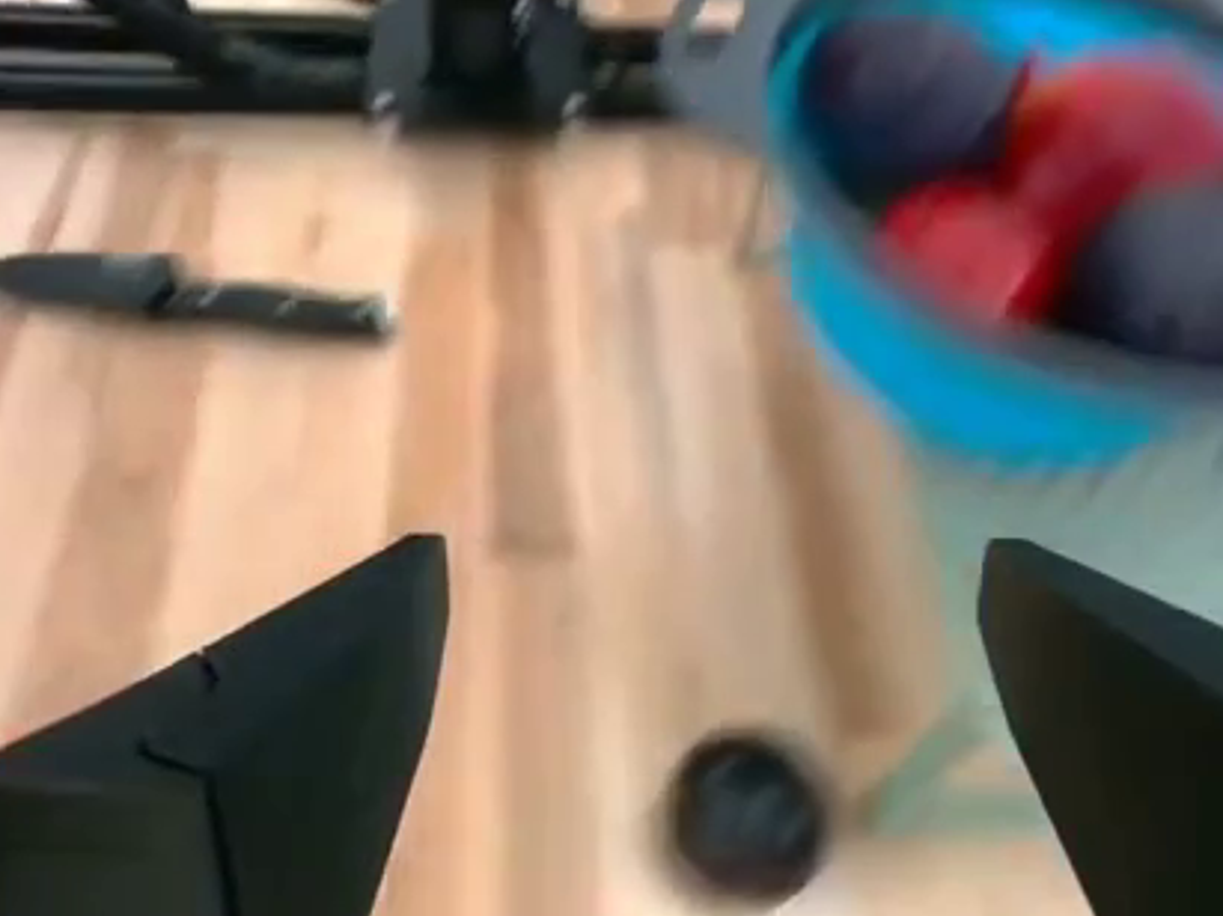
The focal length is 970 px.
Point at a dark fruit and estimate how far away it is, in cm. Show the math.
Location: (745, 810)
Edges: (668, 819), (825, 819)
Size in the image = 825 − 668 = 157 px
Physical size ≈ 5.2 cm
Depth = focal length × physical size ÷ size in the image = 970 × 5.2 ÷ 157 = 32.1 cm
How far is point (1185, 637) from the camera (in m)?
0.080
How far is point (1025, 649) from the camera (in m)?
0.097
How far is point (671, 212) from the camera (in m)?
0.546
